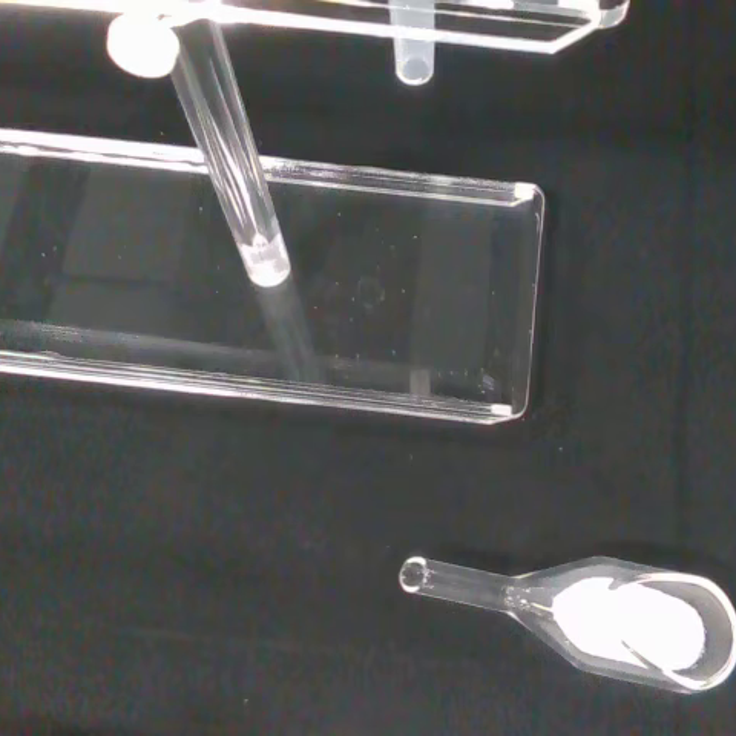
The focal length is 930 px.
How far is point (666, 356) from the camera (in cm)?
33.9
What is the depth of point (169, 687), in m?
0.29
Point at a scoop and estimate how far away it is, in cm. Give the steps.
Location: (626, 621)
Opposite edges: (561, 655), (580, 562)
Apparent size = sqrt((580 - 561)^2 + (655 - 562)^2) = 95 px
Actual size ≈ 2.9 cm
Distance from the camera = focal length * actual size / apparent size = 930 * 2.9 / 95 = 28.4 cm
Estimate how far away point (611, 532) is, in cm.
31.4
